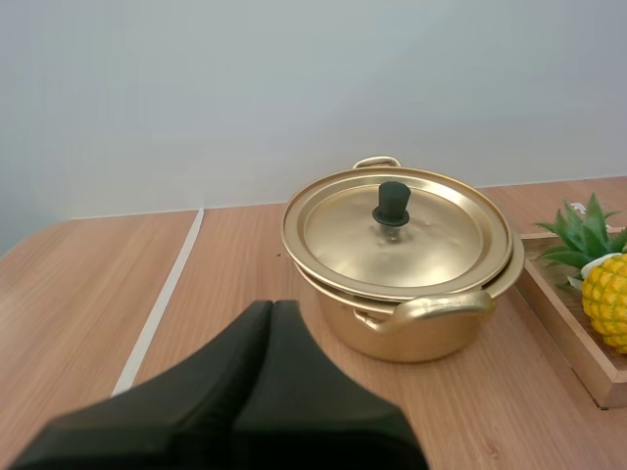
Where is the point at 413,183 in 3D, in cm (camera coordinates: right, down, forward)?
(8.3, -4.5, 33.9)

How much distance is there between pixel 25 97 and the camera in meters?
0.412

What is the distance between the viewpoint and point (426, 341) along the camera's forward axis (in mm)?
249

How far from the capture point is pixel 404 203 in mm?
275

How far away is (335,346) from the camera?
29.2 cm

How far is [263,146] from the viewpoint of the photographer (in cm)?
45.5

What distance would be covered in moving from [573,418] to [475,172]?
12.57 inches

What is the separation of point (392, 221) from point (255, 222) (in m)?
0.226

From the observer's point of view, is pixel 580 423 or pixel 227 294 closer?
pixel 580 423

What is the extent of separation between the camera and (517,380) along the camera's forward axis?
255mm

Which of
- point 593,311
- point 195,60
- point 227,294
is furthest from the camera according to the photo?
point 195,60

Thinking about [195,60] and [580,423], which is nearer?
[580,423]

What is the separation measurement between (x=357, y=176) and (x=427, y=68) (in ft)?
0.567

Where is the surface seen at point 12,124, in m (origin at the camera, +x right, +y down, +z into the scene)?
(-0.349, -0.124, 0.427)

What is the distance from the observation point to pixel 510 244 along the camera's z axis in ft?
0.861

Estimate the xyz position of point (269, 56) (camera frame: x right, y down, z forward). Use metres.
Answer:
(-0.054, -0.188, 0.401)

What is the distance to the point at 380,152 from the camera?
1.526 feet

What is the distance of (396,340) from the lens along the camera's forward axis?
0.817 feet

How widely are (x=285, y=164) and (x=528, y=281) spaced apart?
29.4 centimetres

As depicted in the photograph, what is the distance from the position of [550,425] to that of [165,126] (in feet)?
1.473

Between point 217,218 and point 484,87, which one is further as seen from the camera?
point 217,218

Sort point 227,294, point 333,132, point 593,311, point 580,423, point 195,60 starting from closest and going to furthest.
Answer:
point 580,423, point 593,311, point 227,294, point 195,60, point 333,132

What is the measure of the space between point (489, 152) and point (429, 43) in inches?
6.02
